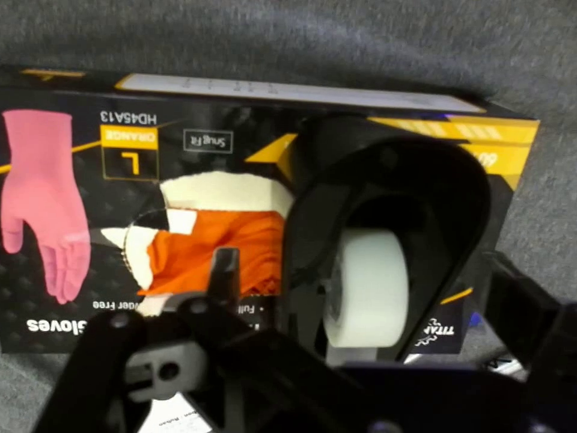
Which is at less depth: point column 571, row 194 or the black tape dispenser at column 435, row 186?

The black tape dispenser at column 435, row 186

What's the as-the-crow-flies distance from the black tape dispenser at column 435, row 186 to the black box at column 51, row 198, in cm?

Roughly 15 centimeters

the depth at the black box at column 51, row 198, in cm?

Roughly 19 centimeters

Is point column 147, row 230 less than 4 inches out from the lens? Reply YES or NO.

NO

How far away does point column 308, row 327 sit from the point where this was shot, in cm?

Roughly 16 centimeters

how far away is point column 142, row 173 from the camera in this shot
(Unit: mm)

Roughly 184 millimeters

